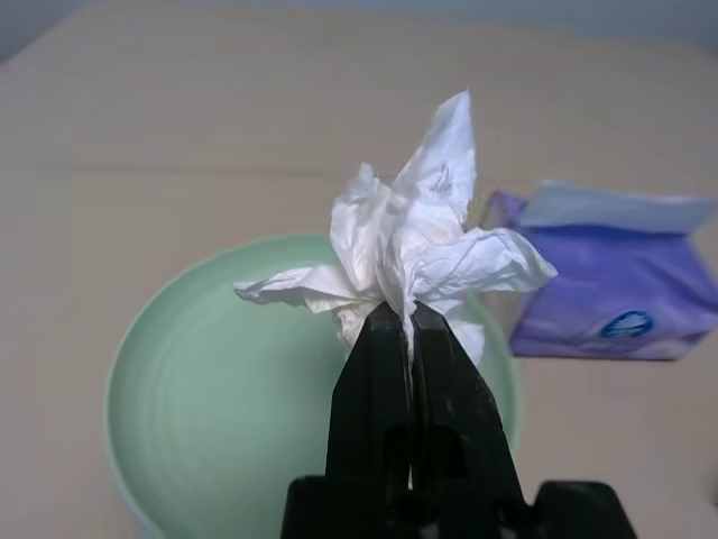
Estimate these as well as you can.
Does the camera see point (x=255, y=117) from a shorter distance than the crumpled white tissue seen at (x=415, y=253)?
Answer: No.
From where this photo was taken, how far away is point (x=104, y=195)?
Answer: 33.8 centimetres.
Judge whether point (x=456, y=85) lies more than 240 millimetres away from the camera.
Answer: Yes.
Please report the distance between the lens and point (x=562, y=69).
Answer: 70.9 centimetres.
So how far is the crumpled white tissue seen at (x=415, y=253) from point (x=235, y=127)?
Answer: 37.5 centimetres.
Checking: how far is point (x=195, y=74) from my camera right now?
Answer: 53.0 centimetres.
